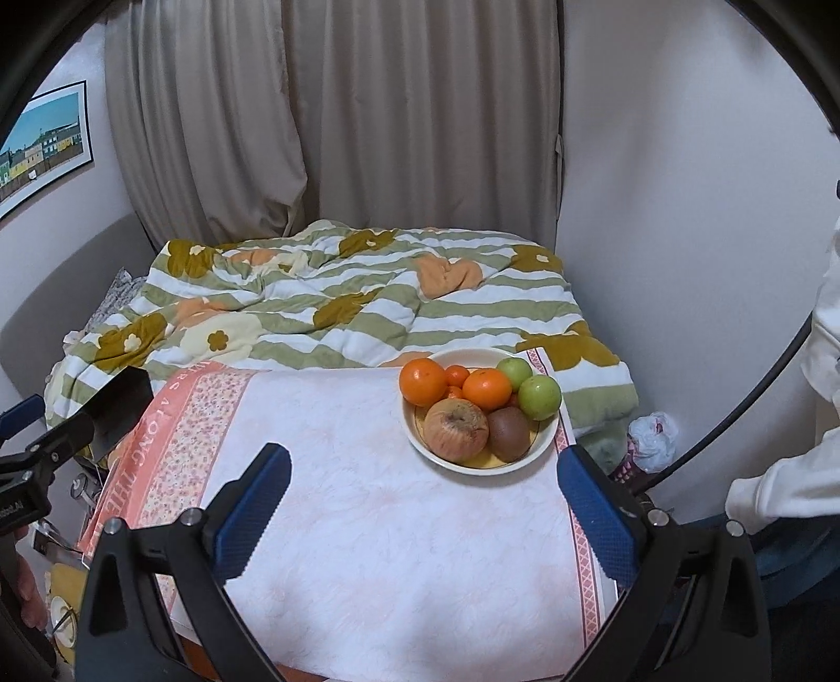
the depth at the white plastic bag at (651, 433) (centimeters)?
Roughly 64.3 centimeters
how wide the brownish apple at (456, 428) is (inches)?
Roughly 2.8 inches
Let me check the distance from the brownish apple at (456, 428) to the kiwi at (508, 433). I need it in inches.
Roughly 2.6 inches
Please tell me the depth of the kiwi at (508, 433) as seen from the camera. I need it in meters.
Roughly 0.345 meters
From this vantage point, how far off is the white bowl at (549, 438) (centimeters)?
Roughly 34.3 centimeters
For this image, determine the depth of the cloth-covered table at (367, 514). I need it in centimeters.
Roughly 32.1 centimeters
